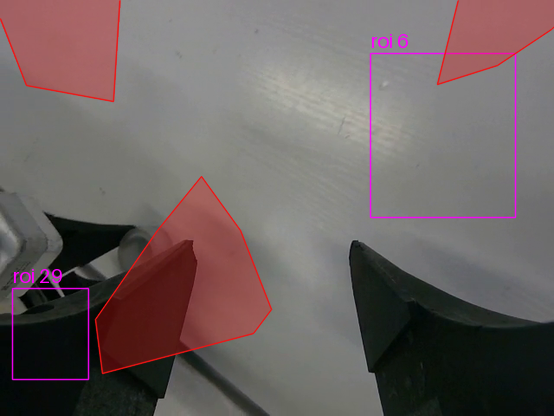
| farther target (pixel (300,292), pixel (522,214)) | pixel (300,292) |
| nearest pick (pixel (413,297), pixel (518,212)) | pixel (413,297) |
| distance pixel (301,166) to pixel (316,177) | 1.5cm |
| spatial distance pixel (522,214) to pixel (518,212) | 0.2cm |
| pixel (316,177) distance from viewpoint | 25.1cm |
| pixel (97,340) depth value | 7.3cm |
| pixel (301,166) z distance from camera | 25.5cm |
